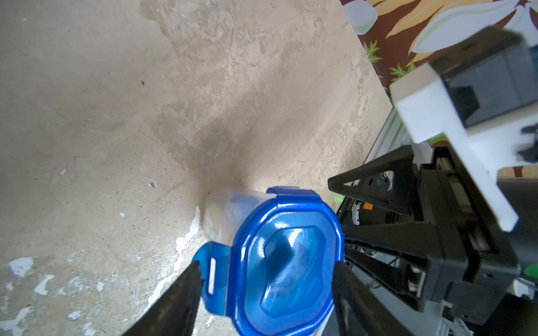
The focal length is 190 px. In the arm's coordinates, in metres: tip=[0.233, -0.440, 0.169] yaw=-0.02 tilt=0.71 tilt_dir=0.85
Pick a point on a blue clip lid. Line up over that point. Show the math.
Blue clip lid: pixel (273, 295)
Going straight down, the gripper lands at: (259, 265)
Gap right in the picture ~ 0.009 m
Gap up in the picture ~ -0.018 m
Picture right, in the arm's axes = (cos(yaw), sin(yaw)) = (cos(-0.02), sin(-0.02)) = (1.000, -0.020)
Picture up, in the arm's axes = (-sin(yaw), cos(yaw)) = (0.020, 1.000)
Move = gap right * picture right + gap up * picture up = 0.009 * (1.000, -0.020) + (-0.018) * (0.020, 1.000) = (0.009, -0.018) m
New position = tip + move = (0.233, -0.440) + (0.009, -0.018) = (0.242, -0.458) m
Length of the move = sqrt(0.009**2 + (-0.018)**2) = 0.02012 m
Lined up already (within 0.02 m)? 0.02012 >= 0.02, so no
